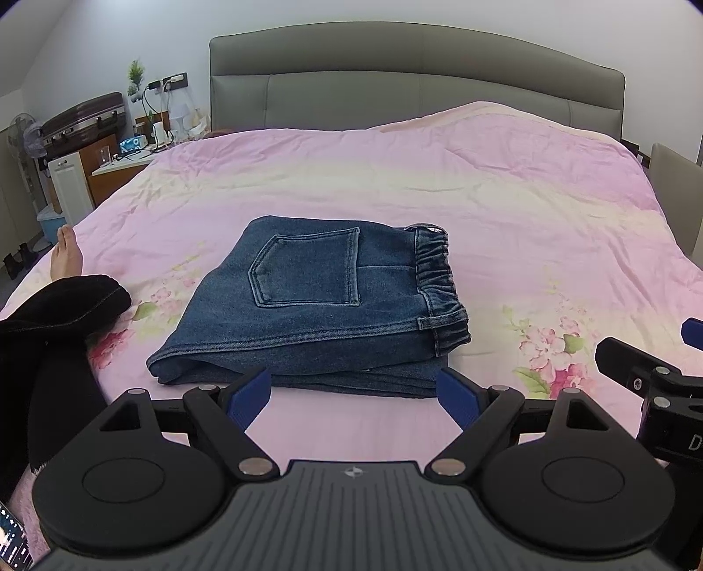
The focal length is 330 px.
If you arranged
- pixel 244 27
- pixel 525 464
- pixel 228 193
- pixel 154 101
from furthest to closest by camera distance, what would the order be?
pixel 154 101 > pixel 244 27 > pixel 228 193 > pixel 525 464

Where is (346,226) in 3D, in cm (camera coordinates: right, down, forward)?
(-0.9, -9.2, 44.3)

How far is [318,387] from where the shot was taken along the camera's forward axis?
1.068 feet

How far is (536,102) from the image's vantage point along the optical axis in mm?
998

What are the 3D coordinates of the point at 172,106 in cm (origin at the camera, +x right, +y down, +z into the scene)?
(-94.7, -98.6, 131.9)

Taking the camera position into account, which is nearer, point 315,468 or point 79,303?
point 315,468

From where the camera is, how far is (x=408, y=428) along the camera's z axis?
0.970 ft

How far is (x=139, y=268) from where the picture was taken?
0.473 m

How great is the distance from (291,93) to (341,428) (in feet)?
4.181

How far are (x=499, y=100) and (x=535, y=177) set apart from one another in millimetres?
514

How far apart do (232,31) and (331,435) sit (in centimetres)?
168.4

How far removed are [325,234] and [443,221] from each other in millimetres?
265

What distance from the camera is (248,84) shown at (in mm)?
1132

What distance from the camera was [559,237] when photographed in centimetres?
55.6

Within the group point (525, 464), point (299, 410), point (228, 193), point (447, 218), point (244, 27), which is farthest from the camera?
point (244, 27)

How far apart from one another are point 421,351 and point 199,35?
1.751 metres

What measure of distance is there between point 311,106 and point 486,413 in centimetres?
131.9

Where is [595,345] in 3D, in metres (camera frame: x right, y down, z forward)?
(0.339, 0.072, 0.360)

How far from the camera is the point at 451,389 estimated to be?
12.5 centimetres

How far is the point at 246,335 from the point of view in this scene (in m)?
0.317

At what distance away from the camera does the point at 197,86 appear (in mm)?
1260

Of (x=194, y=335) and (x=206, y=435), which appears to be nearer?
(x=206, y=435)

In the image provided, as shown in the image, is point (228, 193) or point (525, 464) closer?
point (525, 464)
